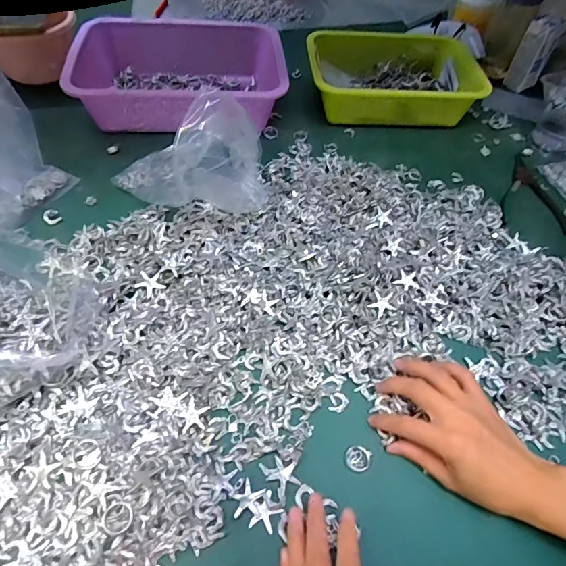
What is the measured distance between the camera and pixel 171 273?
450 millimetres

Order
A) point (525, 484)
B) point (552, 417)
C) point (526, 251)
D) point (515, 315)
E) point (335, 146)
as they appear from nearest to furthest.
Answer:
1. point (525, 484)
2. point (552, 417)
3. point (515, 315)
4. point (526, 251)
5. point (335, 146)

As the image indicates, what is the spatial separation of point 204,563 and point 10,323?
0.241 metres

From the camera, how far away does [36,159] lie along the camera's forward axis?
1.780 ft

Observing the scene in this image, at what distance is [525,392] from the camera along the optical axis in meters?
0.403

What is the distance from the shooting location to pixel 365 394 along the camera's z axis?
402 mm

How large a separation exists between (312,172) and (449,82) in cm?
31.6

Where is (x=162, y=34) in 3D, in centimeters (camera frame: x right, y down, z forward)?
(-19.6, -40.4, 69.6)

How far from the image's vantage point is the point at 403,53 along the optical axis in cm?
74.1

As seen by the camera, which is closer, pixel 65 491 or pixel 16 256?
pixel 65 491

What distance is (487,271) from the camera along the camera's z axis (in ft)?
1.551

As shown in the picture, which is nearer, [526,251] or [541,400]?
[541,400]

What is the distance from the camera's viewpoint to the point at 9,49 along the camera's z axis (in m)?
0.647

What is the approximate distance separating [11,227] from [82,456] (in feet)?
0.954

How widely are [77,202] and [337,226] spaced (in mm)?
325

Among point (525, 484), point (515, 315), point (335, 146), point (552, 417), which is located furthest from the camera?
point (335, 146)

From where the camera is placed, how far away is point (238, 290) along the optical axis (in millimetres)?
444

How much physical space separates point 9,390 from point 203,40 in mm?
615

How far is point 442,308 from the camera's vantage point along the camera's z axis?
453 millimetres

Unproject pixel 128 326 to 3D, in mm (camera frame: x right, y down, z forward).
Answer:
(-144, 41, 400)

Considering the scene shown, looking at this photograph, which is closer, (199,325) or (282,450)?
(282,450)

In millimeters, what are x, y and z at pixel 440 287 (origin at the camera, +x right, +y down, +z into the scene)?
(170, 5, 462)

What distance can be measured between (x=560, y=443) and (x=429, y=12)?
841mm
